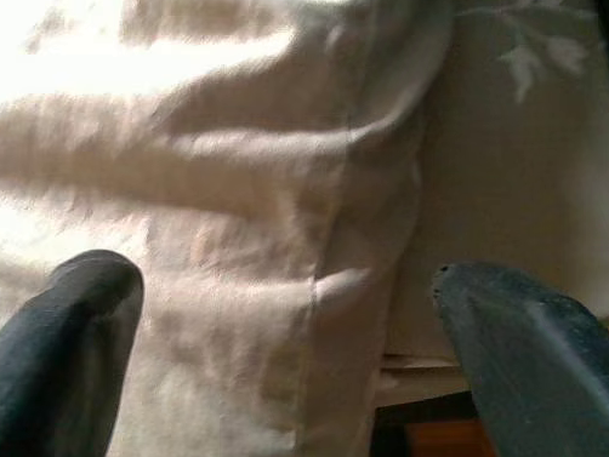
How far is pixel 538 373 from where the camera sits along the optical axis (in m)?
0.070

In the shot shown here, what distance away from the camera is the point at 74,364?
0.209 ft

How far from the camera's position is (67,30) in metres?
0.163

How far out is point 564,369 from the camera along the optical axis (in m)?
0.065

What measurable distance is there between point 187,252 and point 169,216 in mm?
14

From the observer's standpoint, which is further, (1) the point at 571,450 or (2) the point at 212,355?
(2) the point at 212,355

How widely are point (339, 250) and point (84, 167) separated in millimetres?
86

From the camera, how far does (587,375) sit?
63mm

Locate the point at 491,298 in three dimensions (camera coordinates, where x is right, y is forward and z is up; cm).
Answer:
(3.1, 8.2, -1.2)

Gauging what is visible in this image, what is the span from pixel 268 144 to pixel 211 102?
0.069 ft

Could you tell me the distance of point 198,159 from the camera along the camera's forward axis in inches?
5.67

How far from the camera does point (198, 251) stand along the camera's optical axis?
151mm

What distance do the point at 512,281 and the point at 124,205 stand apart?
12.1 cm

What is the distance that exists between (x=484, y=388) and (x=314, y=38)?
0.101m

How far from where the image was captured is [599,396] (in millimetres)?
61

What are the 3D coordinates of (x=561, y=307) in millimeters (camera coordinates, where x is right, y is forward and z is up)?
(38, 73, -12)

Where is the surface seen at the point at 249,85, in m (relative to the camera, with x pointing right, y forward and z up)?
(-0.016, 0.140, 0.041)

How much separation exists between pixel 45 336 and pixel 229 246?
3.43 inches

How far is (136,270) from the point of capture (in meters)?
0.100

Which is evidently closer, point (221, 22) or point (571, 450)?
point (571, 450)
